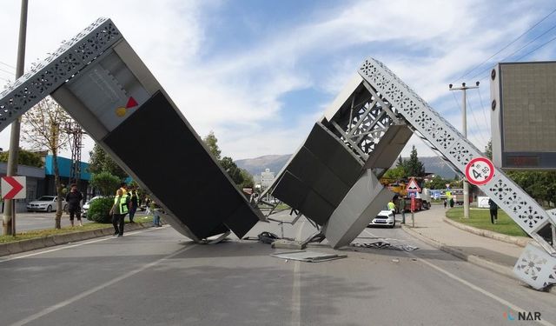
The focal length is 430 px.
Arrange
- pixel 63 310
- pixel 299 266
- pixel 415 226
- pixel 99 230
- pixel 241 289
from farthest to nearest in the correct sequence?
1. pixel 415 226
2. pixel 99 230
3. pixel 299 266
4. pixel 241 289
5. pixel 63 310

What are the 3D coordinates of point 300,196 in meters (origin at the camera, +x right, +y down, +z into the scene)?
(0.66, 0.98, 12.77)

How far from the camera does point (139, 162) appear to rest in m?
11.0

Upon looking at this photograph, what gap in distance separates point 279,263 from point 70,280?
172 inches

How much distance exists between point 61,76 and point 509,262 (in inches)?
450

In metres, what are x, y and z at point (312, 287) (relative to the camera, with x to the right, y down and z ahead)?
(0.59, 2.15, 7.42)

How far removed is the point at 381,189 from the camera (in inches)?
429

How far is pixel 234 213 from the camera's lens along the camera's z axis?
13117 mm

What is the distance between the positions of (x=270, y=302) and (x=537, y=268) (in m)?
4.91

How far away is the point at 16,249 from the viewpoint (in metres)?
11.5

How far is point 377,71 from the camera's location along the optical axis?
35.1ft

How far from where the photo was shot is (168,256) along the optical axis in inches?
430

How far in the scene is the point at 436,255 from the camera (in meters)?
12.7

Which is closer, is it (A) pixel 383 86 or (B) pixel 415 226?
(A) pixel 383 86

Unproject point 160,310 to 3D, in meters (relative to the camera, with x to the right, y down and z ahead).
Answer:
(-1.59, 1.99, 5.79)

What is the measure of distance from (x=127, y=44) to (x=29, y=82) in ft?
7.41

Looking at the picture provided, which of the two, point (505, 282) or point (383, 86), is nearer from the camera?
point (505, 282)

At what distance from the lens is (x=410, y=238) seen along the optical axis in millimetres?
18297

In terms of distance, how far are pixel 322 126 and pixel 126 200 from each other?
8120 mm

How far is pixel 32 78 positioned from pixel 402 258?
32.6 ft

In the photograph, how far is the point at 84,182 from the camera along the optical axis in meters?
52.9

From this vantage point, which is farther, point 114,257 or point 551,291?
point 114,257

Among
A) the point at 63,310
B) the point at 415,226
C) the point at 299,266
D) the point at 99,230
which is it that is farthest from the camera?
the point at 415,226
